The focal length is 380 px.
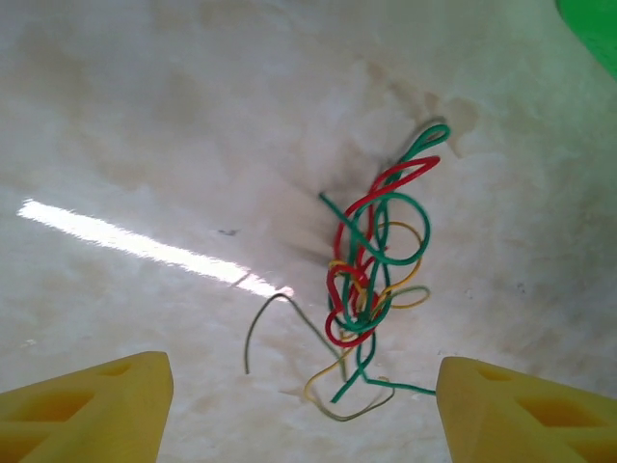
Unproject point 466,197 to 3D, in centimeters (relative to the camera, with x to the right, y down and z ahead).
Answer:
(9.8, -2.2, 22.7)

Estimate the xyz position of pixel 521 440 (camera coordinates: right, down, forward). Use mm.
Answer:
(35, 33, 60)

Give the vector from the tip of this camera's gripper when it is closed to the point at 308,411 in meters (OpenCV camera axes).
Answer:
(0.004, 0.090, 0.172)

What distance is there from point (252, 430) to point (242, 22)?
24.0 cm

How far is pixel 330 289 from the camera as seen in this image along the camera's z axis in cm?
20.7

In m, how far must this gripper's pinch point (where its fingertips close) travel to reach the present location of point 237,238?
0.105

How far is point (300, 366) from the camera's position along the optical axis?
24.2 centimetres

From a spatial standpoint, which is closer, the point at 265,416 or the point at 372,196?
the point at 372,196

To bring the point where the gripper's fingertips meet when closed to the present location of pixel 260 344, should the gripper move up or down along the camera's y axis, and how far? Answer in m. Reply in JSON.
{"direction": "down", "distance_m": 0.031}

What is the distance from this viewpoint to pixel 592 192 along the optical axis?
0.265 m

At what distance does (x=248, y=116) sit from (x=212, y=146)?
0.020m

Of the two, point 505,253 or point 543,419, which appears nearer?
point 543,419

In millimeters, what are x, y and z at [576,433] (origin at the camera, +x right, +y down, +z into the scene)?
(43, 31, 59)

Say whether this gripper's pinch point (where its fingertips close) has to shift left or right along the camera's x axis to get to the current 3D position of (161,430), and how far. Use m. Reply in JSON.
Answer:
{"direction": "left", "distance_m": 0.035}

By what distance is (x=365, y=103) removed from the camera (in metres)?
0.180

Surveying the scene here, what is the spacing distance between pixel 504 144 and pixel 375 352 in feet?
0.510

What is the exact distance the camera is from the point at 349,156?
0.621 ft

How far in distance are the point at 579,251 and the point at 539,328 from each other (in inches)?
2.93

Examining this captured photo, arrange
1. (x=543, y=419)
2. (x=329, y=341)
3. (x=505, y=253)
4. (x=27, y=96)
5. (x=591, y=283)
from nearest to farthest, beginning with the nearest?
(x=543, y=419) → (x=27, y=96) → (x=329, y=341) → (x=505, y=253) → (x=591, y=283)

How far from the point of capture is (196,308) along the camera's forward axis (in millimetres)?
198

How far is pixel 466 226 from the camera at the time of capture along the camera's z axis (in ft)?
0.780

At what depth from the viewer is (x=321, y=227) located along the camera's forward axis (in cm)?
20.2

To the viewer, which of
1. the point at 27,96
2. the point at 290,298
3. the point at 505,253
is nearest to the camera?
the point at 27,96

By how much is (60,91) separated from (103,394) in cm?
11.9

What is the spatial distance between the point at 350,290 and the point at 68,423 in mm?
165

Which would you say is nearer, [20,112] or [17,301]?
[20,112]

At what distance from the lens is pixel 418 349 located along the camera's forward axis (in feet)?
0.907
